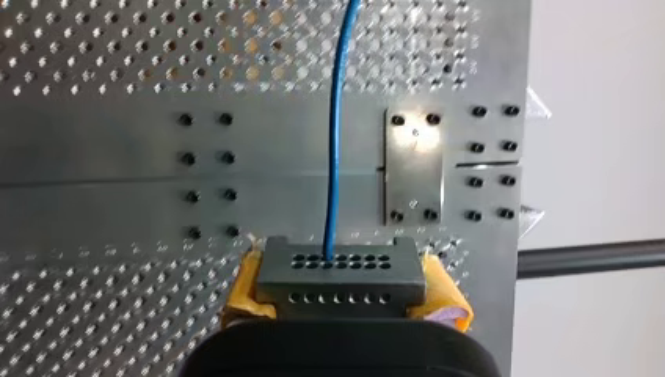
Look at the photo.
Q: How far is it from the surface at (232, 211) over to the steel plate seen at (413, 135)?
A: 163 mm
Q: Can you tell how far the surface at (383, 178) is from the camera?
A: 404 mm
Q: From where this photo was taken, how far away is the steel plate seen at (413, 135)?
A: 396 mm
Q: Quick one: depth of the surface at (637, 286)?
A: 494 mm
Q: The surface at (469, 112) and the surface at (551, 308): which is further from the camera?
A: the surface at (551, 308)
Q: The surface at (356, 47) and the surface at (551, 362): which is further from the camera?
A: the surface at (551, 362)
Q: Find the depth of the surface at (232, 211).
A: 389 mm
